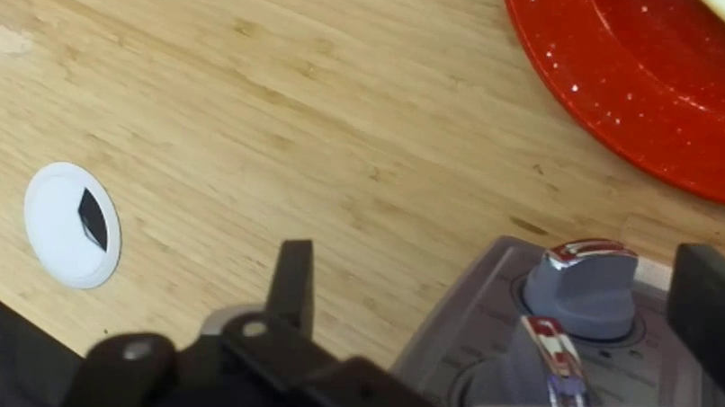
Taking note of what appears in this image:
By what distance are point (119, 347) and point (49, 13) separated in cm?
40.5

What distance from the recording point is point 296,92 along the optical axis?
372mm

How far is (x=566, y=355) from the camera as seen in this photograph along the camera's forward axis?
0.156 meters

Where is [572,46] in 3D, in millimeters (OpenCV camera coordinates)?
(92, -69, 286)

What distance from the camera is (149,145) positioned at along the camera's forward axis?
430 millimetres

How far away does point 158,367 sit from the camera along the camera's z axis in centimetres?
10.4

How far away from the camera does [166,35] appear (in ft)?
1.321

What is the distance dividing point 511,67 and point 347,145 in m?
0.100

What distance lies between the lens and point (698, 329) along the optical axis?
147mm

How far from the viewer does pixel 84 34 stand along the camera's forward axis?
0.433 meters

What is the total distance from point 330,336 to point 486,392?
0.237 m

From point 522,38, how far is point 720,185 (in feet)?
0.339

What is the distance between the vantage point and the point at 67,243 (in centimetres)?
48.5

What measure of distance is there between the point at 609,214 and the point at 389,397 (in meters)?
0.248

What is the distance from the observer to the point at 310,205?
0.385 metres

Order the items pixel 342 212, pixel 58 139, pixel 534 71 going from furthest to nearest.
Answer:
pixel 58 139
pixel 342 212
pixel 534 71

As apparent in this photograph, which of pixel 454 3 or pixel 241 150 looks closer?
pixel 454 3

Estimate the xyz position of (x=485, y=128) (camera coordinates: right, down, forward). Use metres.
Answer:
(0.061, -0.037, 0.328)

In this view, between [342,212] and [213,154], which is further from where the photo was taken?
[213,154]

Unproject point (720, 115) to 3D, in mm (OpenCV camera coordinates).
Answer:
(148, -37, 270)

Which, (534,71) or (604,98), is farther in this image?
(534,71)

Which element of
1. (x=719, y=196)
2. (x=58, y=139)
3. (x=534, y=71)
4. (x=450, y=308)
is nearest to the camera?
(x=450, y=308)

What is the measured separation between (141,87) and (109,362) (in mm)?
348
